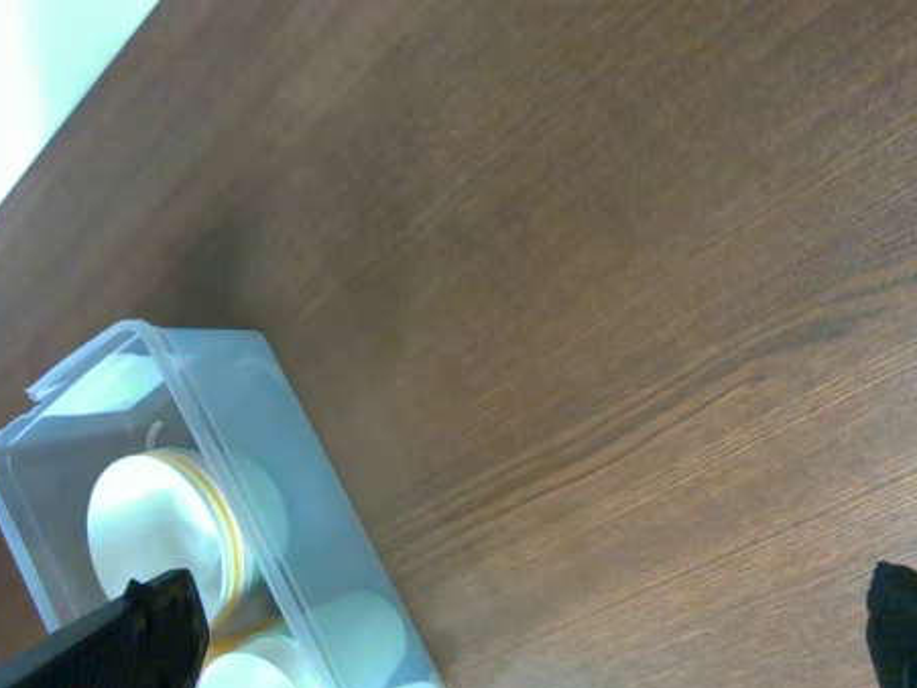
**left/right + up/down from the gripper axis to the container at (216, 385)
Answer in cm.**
Move the gripper 17.7 cm to the left and 9.7 cm down.

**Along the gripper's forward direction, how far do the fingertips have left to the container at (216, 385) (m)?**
0.266 m in the pointing direction.

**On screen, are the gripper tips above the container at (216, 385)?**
No.

